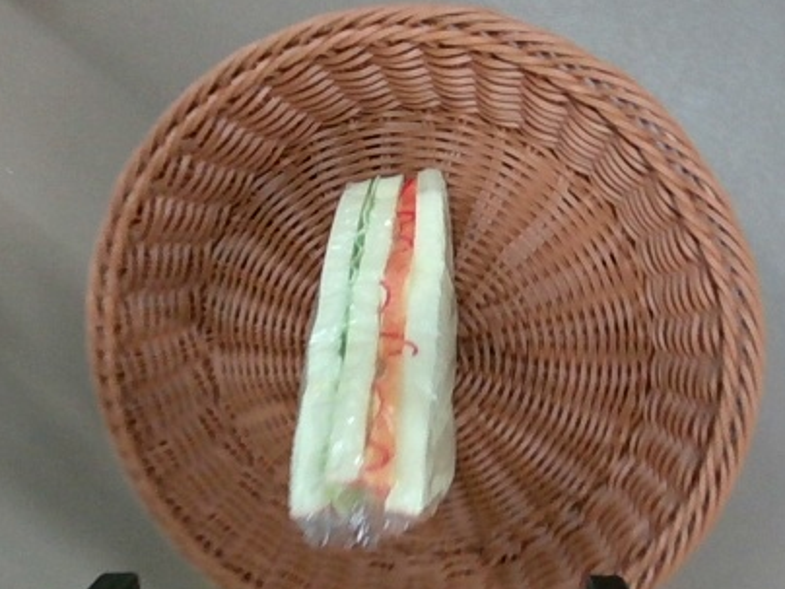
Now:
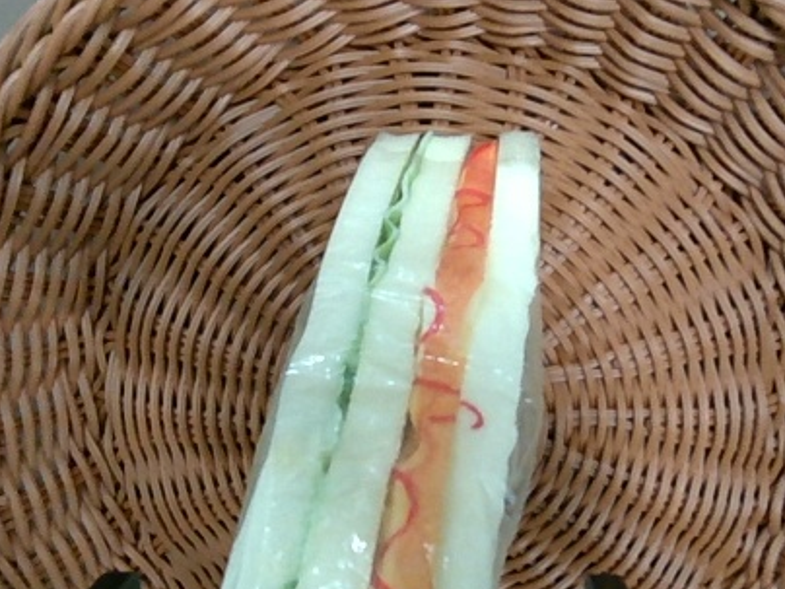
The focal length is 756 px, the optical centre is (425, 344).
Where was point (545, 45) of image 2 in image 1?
[442, 104]
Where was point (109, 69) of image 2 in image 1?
[181, 179]
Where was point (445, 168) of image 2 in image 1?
[388, 201]
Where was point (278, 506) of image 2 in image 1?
[315, 411]
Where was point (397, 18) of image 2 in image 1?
[345, 107]
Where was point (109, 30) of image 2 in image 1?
[177, 158]
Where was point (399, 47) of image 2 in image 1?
[352, 122]
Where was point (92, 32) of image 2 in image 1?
[168, 162]
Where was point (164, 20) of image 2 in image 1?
[206, 145]
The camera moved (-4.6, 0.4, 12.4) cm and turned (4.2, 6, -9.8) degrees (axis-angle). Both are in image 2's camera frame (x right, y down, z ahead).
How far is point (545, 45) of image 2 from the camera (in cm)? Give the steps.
In image 1: (442, 104)
Lens distortion: small
Without the rotation = (442, 104) rotated by (-4.2, -6, 9.8) degrees = (399, 163)
Parallax in x = 399 − 545 = -146 px
Pixels from centre = 399 − 425 = -26 px
Depth = (focal length × move right − pixels from centre × move ahead) / parallax = (756 × (-4.6) − (-26) × 12.4) / (-146) = (-3477.6 − (-322.4)) / (-146) = -3155.2 / (-146) = 21.6 cm
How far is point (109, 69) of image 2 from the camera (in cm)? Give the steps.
In image 1: (181, 179)
Lens distortion: small
Without the rotation = (181, 179) rotated by (-4.2, -6, 9.8) degrees = (123, 184)
Parallax in y = 184 − 69 = 115 px
Pixels from centre = 184 − 344 = -160 px
Depth = (focal length × move down − pixels from centre × move ahead) / parallax = (756 × 0.4 − (-160) × 12.4) / 115 = (302.4 − (-1984)) / 115 = 2286.4 / 115 = 19.9 cm
